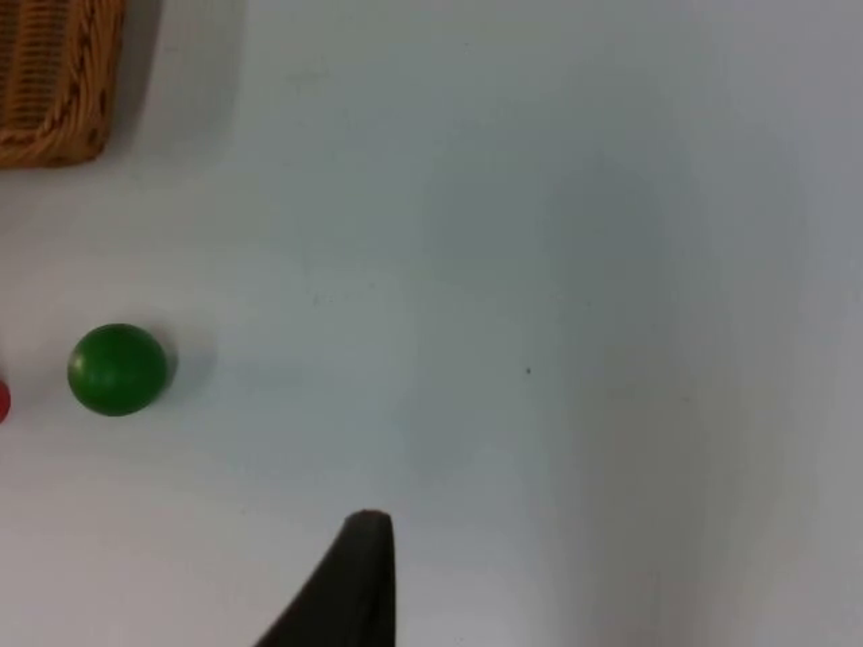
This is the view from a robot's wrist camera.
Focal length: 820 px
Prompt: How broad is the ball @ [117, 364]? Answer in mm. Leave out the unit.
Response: 43

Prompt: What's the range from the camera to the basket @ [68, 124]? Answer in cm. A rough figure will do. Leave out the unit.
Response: 38

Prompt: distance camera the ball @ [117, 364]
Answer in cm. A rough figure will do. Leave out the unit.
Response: 38

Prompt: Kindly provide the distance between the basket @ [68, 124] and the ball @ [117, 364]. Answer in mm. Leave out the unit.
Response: 113

